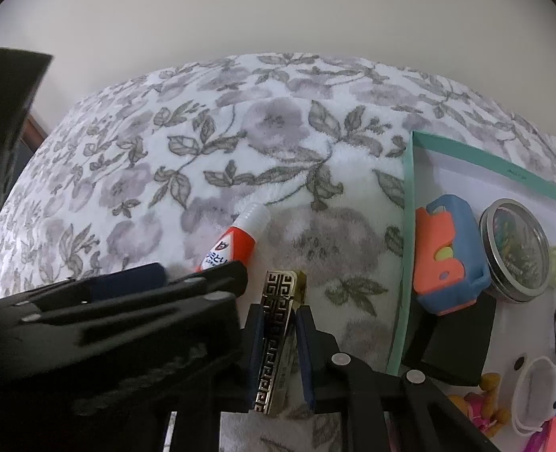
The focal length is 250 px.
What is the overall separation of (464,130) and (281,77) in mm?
224

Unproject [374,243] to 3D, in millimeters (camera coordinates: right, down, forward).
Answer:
(62, 11, 151)

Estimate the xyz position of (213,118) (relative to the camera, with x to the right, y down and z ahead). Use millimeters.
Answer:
(-69, -116, 240)

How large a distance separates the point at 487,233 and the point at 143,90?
0.513 metres

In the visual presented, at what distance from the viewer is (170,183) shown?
0.207m

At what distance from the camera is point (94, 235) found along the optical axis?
7.74 inches

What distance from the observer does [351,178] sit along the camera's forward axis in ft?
0.586

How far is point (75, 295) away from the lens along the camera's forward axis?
0.094m

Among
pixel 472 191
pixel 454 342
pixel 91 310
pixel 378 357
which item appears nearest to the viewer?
pixel 91 310

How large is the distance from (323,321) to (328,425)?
0.064 metres

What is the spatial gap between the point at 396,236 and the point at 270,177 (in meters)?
0.103

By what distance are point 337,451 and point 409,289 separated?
3.99 inches

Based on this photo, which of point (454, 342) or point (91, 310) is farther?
point (454, 342)

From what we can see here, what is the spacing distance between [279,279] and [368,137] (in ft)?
0.490

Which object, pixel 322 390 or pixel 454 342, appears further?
pixel 454 342

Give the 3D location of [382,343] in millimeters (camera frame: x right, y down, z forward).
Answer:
(61, 66, 120)

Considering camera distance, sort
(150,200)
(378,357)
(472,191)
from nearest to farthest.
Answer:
(378,357) < (472,191) < (150,200)

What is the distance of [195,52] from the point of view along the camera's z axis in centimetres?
36.3

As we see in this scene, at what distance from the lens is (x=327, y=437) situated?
3.83 inches

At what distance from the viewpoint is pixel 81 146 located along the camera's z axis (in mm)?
307

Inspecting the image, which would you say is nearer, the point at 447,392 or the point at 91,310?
the point at 91,310

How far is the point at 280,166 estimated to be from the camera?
194mm

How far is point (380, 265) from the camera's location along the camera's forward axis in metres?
0.143
